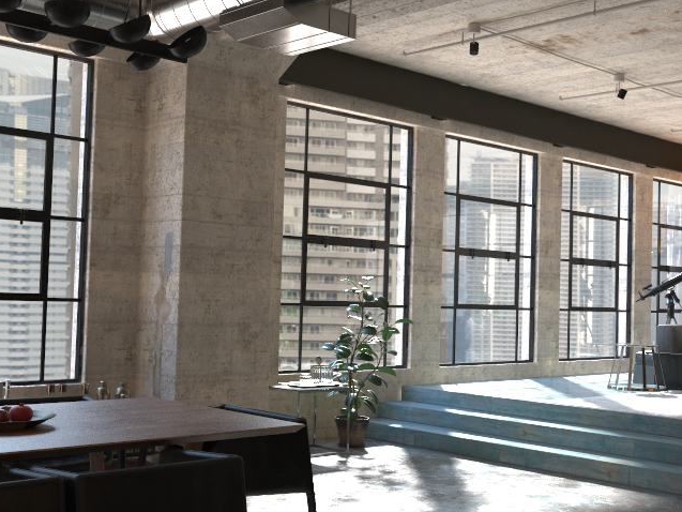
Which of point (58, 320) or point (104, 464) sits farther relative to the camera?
point (58, 320)

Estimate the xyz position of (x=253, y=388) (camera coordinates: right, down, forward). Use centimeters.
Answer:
(-71, 108, 772)

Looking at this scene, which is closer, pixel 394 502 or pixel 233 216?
pixel 394 502

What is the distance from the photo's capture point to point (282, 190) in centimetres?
870

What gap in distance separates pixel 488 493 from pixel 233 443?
9.19 feet

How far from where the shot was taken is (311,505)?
4.82m

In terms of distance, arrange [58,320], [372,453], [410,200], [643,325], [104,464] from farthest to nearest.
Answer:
1. [643,325]
2. [410,200]
3. [372,453]
4. [58,320]
5. [104,464]

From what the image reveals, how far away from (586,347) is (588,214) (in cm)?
172

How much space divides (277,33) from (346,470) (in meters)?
3.37

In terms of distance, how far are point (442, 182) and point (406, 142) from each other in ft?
2.09

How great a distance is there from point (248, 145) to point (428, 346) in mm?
3440

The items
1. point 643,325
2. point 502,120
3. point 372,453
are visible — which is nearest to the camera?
point 372,453

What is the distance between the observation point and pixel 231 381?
7.58m

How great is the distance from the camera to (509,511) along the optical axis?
20.1 feet

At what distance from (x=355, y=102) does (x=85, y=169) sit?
2.96 metres

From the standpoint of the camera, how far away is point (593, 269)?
489 inches

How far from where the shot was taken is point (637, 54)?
8743mm

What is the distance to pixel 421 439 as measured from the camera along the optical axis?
8622 millimetres

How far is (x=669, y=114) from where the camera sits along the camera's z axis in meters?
11.5

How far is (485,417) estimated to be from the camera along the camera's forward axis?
28.1 feet

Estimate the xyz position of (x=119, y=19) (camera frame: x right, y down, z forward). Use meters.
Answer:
(-1.58, -1.69, 6.77)

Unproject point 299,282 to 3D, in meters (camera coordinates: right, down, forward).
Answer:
(-0.39, 0.25, 8.93)

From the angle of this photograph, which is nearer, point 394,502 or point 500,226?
point 394,502
